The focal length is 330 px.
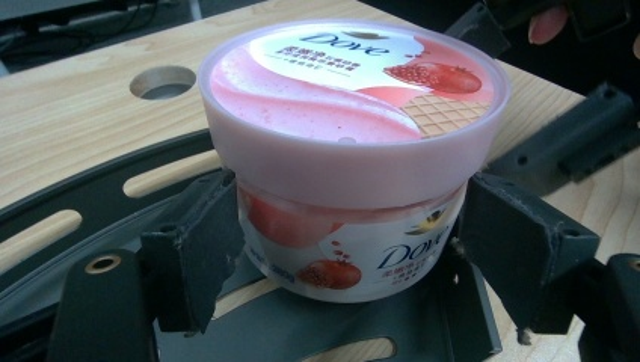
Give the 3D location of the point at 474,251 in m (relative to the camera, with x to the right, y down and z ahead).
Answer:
(0.042, 0.019, 0.089)

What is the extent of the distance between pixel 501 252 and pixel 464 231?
1.4 centimetres

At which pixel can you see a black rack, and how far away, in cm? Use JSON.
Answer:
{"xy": [68, 196], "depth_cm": 14.1}

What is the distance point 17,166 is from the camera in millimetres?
194

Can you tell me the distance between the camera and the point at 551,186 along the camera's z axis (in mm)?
104

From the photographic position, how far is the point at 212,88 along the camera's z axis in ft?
0.279

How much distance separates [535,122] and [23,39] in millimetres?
2028

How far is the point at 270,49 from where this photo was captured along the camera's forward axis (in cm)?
10.1

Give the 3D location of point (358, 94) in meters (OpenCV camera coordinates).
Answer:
(0.010, -0.022, 0.084)

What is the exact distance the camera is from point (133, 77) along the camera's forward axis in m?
0.262

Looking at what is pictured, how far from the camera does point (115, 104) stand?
238 millimetres

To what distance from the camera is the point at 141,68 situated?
0.886 ft

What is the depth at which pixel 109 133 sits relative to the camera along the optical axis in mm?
217

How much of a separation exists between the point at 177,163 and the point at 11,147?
11.6 cm

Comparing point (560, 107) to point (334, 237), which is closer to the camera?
point (334, 237)

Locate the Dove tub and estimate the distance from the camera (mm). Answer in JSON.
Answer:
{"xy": [340, 151], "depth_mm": 68}

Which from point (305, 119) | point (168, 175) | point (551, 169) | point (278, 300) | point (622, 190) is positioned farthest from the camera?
point (622, 190)

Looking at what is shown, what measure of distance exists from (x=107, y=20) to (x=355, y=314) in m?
2.060

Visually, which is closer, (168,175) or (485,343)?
(485,343)
